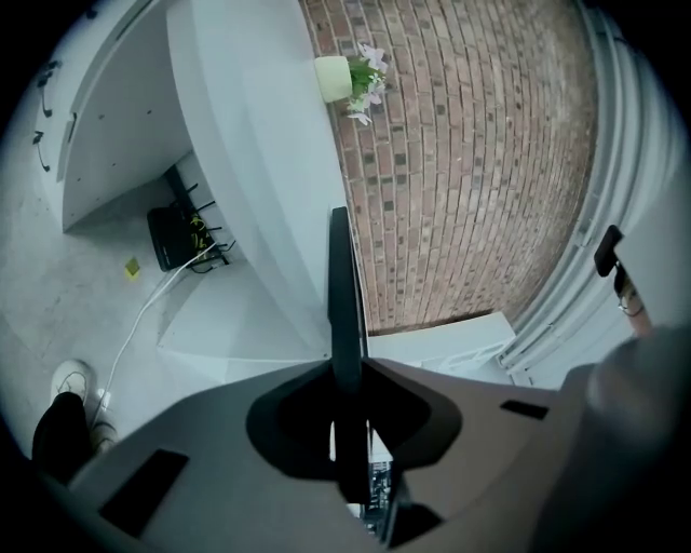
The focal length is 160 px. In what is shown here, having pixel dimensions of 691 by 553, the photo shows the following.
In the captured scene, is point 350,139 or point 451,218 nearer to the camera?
point 350,139

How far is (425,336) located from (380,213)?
3.129 feet

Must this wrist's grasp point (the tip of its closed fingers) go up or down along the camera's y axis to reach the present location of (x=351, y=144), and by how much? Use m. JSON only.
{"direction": "up", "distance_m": 0.521}

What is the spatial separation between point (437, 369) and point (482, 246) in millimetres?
1006

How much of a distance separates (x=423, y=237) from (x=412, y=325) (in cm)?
79.1

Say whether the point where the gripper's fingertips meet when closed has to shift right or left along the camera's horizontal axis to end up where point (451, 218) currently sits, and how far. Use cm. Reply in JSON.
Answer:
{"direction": "right", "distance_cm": 48.3}

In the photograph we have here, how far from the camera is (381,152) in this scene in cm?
49.8

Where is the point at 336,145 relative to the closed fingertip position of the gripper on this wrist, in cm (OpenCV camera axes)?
(-4.1, -51.8, 37.1)

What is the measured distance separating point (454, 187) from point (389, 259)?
17.65 inches

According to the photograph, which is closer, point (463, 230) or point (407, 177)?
point (407, 177)

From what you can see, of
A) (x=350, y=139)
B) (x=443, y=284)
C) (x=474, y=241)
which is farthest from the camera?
(x=443, y=284)

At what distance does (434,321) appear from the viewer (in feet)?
3.929

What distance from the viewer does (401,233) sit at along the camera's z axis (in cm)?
71.4

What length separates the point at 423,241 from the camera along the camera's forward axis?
73.8 cm

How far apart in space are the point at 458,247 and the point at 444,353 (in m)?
0.727

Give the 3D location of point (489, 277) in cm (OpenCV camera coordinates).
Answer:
(97.1, 0.1, 88.9)

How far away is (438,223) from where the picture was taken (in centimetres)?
67.0

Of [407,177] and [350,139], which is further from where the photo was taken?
[407,177]

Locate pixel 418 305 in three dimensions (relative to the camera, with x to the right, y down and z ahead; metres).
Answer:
(0.499, 0.195, 1.056)

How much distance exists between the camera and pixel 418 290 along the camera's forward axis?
959 millimetres

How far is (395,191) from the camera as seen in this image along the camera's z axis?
23.27 inches

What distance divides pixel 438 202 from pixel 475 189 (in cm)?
19.1

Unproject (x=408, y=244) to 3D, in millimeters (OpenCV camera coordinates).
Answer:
(305, -157, 752)

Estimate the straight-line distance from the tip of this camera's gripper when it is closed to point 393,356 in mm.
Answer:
1106

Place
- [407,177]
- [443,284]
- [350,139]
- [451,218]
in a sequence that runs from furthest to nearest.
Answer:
[443,284] → [451,218] → [407,177] → [350,139]

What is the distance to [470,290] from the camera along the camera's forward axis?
3.174 feet

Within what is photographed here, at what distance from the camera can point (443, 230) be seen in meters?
0.696
